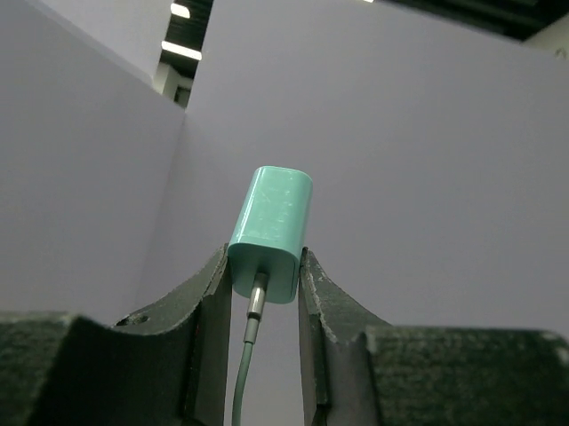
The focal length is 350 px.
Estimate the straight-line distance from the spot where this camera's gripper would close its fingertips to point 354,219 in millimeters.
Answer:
674

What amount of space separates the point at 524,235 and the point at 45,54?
1.010 metres

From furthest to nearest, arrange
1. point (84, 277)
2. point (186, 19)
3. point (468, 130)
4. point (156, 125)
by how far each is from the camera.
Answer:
1. point (186, 19)
2. point (468, 130)
3. point (156, 125)
4. point (84, 277)

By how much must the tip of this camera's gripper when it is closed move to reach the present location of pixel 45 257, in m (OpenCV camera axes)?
(-0.395, 0.054, 0.432)

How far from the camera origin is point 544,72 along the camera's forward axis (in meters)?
0.844

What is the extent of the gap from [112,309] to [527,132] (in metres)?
1.035

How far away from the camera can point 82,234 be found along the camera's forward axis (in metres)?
0.640

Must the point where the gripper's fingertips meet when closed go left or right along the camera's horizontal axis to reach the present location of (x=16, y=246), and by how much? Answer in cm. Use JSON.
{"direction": "left", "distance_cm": 41.0}

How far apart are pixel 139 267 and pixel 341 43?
722 mm

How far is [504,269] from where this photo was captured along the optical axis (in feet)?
2.594

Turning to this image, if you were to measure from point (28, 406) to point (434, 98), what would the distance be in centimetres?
94.2

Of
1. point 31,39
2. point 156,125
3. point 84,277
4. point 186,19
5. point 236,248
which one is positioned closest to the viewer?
point 236,248

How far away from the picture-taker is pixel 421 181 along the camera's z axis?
812 mm

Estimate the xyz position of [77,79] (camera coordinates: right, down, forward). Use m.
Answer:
(-0.350, -0.232, 0.587)

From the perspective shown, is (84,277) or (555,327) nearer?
(84,277)

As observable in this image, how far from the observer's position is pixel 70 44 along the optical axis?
568 millimetres

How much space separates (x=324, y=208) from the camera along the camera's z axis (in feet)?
2.637

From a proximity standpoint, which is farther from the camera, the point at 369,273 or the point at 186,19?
the point at 186,19

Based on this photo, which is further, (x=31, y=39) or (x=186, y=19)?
(x=186, y=19)

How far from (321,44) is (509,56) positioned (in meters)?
0.466

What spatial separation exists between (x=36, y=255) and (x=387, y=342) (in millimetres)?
677

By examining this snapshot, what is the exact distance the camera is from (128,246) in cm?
75.3

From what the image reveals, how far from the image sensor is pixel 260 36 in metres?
0.849

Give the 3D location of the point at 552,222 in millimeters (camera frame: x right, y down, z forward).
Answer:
(629, 17, 803)

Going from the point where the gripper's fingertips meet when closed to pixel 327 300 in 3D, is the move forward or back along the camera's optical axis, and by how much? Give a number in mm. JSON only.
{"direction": "back", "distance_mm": 51}

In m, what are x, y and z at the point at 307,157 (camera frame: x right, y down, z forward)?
(0.056, -0.135, 0.816)

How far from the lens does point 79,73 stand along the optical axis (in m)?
0.589
